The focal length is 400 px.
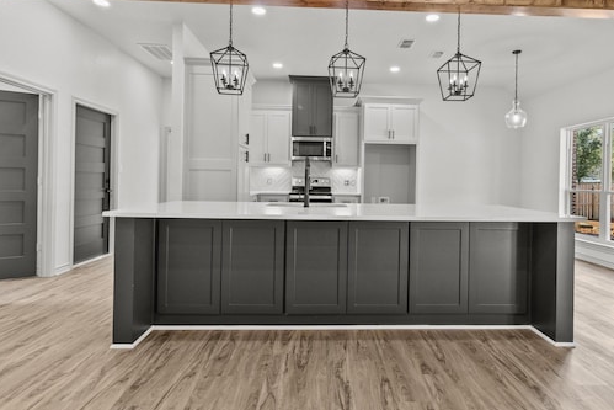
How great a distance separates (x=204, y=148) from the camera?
4.95m

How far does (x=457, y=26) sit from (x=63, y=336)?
474 centimetres

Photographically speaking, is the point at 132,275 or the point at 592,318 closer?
the point at 132,275

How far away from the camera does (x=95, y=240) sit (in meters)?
5.74

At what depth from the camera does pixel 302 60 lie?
5778 mm

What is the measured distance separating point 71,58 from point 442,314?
16.1ft

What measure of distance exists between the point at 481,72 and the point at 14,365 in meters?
6.48

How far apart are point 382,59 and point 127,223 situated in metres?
4.26

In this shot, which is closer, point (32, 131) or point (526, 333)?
point (526, 333)

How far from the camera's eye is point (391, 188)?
23.3 feet

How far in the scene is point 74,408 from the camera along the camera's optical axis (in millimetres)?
2132

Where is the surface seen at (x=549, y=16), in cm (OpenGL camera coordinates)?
(233, 181, -369)

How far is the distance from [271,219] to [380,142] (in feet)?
12.8

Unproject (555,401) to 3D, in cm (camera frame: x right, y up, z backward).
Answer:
(133, -105, -213)

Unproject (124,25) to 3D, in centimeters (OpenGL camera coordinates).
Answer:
(-215, 213, -480)

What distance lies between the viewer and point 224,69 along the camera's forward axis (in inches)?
126

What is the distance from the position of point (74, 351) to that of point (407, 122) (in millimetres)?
5421

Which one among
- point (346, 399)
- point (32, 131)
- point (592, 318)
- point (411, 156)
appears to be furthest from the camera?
point (411, 156)

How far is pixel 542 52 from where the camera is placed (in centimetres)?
499

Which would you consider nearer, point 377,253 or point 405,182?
point 377,253

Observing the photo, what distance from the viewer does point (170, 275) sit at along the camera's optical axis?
10.4 feet

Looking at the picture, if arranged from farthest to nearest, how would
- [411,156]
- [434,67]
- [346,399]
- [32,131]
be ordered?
[411,156]
[434,67]
[32,131]
[346,399]

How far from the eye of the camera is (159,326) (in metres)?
3.20
